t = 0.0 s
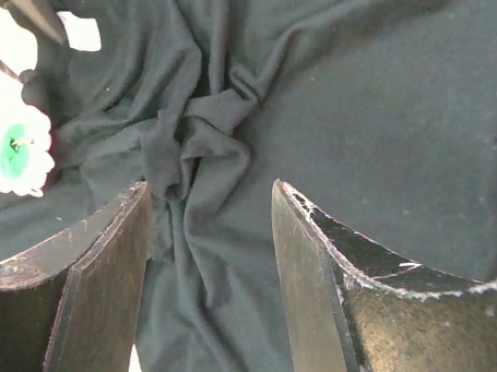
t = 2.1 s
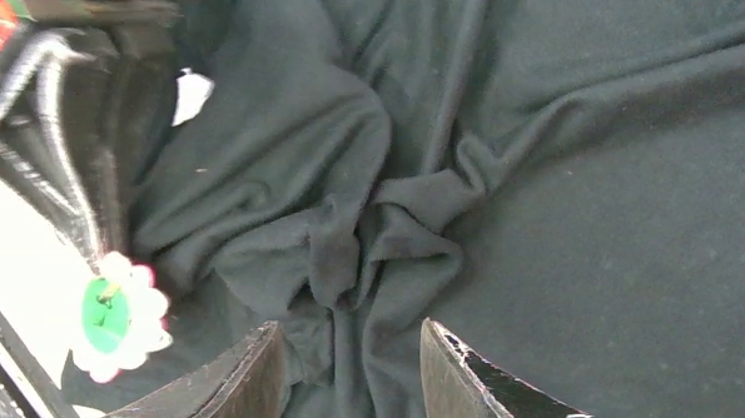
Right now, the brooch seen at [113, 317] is 157 mm from the gripper tips.
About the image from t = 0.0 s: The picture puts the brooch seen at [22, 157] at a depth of 298 mm.
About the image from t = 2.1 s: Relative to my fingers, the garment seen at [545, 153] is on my right.
